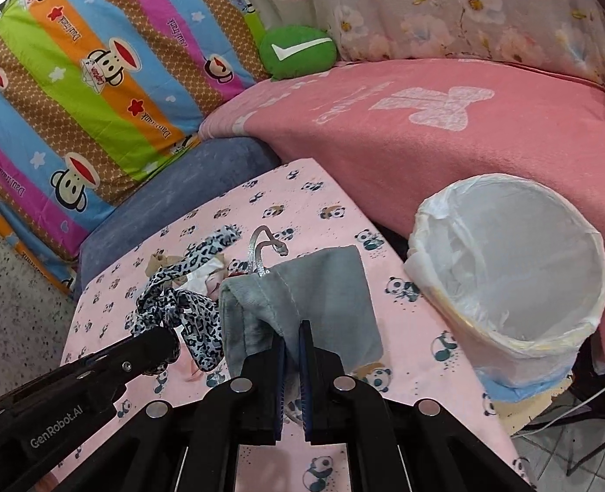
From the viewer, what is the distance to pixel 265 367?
0.084m

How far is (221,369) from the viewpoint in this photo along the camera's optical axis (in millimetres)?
249

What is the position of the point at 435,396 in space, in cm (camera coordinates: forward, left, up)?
(16.6, -10.3, -11.2)

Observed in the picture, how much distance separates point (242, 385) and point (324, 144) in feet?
1.775

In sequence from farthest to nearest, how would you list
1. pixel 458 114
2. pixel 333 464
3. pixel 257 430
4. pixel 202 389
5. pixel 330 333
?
pixel 458 114 > pixel 202 389 > pixel 333 464 > pixel 330 333 > pixel 257 430

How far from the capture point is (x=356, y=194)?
1.891 feet

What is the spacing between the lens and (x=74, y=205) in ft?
2.335

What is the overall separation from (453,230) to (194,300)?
0.307 meters

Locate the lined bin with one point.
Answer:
(510, 280)

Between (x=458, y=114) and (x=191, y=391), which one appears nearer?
(x=191, y=391)

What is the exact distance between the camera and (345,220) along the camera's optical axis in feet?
1.127

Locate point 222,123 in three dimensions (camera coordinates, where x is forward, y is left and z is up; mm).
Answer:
(891, 286, 454)

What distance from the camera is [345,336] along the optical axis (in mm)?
125

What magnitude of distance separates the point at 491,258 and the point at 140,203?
0.964m

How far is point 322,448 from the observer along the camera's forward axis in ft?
0.550

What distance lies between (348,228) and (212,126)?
0.865m

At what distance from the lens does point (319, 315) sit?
12.4 centimetres

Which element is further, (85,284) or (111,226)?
(111,226)
